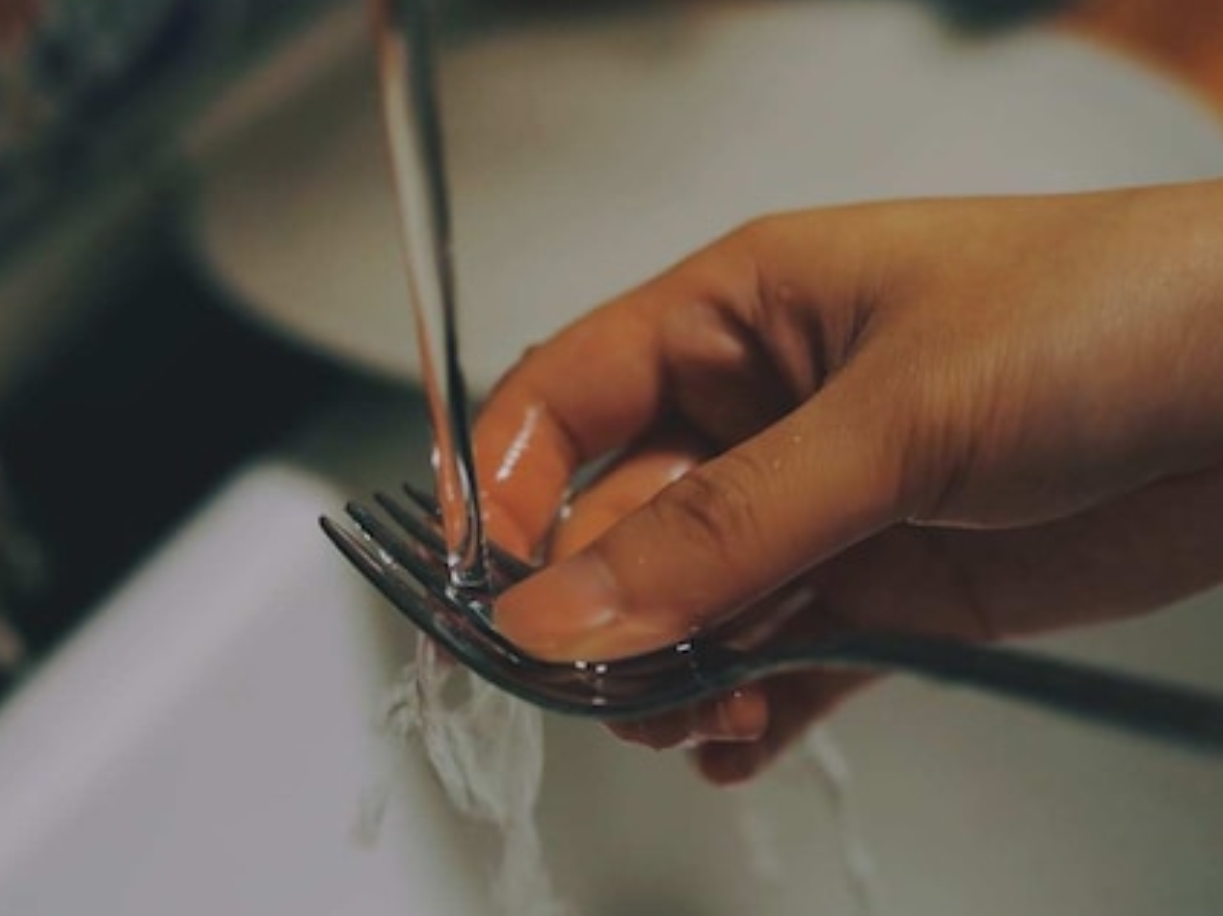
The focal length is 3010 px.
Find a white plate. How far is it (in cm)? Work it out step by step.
Position in the image: (672, 157)
Endpoints: (195, 235), (1183, 88)
Size in the image = √((1183 − 195)² + (235 − 88)²) = 999 px
Real size ≈ 22.6 cm
Distance = focal length × real size ÷ size in the image = 3010 × 22.6 ÷ 999 = 68.1 cm
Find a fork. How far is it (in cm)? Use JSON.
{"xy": [955, 663], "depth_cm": 45.5}
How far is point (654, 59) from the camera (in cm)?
72.5
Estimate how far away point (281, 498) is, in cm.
60.7
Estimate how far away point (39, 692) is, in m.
0.565
